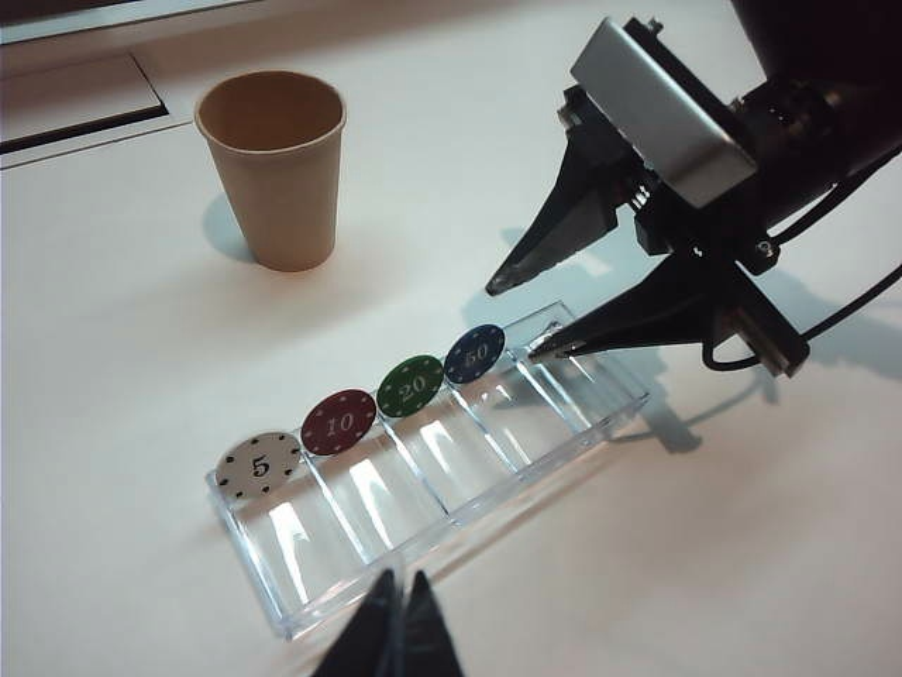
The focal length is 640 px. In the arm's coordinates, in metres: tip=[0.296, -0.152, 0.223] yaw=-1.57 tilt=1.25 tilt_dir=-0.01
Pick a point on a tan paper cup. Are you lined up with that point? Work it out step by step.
Tan paper cup: at (275, 161)
Going straight down, the gripper lands: below the picture
Gap right in the picture ≈ -0.082 m
Gap up in the picture ≈ 0.237 m
Picture right, in the arm's axes = (cos(yaw), sin(yaw)) = (cos(-1.57), sin(-1.57)) = (0.001, -1.000)
Picture up, in the arm's axes = (-sin(yaw), cos(yaw)) = (1.000, 0.001)
Move = gap right × picture right + gap up × picture up = -0.082 × (0.001, -1.000) + 0.237 × (1.000, 0.001) = (0.237, 0.082) m
New position = tip + move = (0.296, -0.152) + (0.237, 0.082) = (0.533, -0.070) m
Distance to move = √(0.237² + 0.082²) = 0.251 m
Lined up (within 0.02 m)? 0.251 ≥ 0.02, so no
